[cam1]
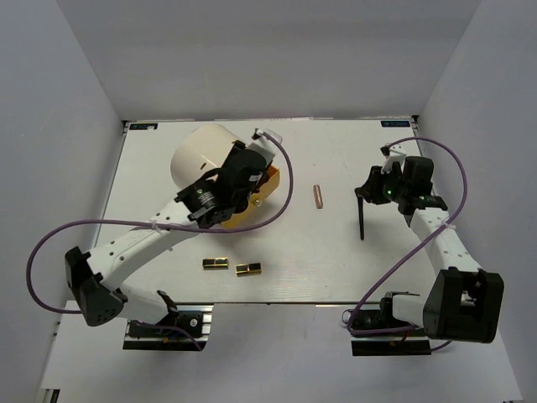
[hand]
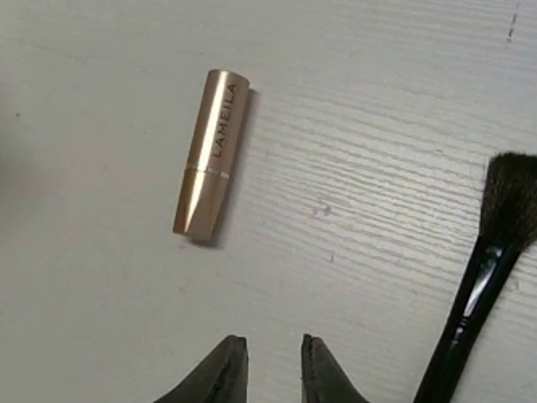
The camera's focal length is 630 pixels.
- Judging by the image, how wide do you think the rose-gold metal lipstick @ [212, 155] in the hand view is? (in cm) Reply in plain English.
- The rose-gold metal lipstick @ [212, 155] in the hand view: about 2.1 cm.
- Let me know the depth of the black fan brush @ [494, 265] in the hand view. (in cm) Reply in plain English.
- The camera is 26.6 cm from the black fan brush @ [494, 265] in the hand view.
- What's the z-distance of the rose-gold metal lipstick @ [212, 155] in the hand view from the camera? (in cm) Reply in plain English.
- Depth: 29.6 cm.
